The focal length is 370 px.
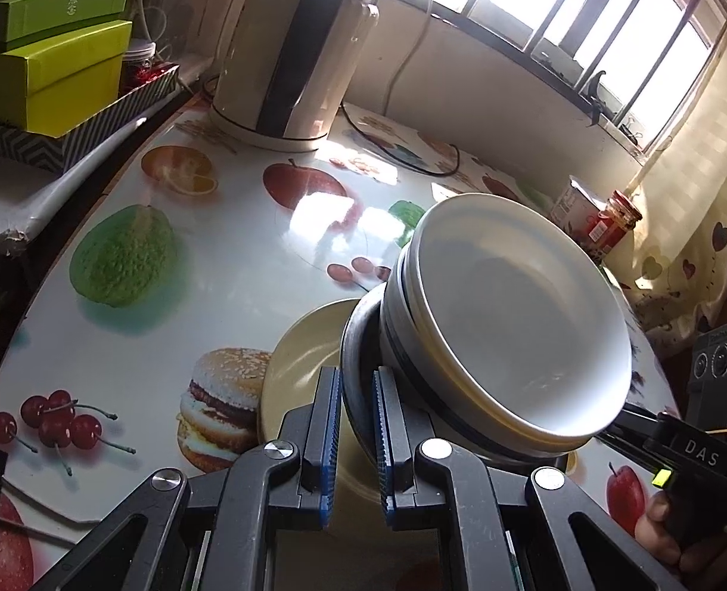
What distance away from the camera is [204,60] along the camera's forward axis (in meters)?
0.462

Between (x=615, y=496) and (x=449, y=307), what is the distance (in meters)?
0.282

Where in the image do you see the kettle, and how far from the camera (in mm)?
(298, 39), 219 mm

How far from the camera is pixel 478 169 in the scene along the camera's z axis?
58.6cm

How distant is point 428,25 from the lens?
0.479m

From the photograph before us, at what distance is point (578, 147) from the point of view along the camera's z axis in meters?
0.631

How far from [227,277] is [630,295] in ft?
2.614

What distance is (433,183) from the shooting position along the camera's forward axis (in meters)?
0.457

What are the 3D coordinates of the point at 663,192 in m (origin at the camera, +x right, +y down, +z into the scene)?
(0.627, -0.206, 0.548)

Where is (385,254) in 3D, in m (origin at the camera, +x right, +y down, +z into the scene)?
(0.019, -0.035, 0.313)

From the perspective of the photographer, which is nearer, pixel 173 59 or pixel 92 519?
pixel 92 519

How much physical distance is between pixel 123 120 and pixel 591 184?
877 mm

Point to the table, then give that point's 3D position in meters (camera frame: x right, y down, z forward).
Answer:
(239,266), at (-0.084, -0.020, 0.238)

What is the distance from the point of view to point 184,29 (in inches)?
15.92

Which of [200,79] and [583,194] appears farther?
[583,194]

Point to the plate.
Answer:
(298, 362)

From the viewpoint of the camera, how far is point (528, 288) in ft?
0.540

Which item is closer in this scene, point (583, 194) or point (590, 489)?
point (590, 489)

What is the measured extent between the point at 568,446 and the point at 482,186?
0.508 m

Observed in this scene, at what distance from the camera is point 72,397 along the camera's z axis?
0.450 feet
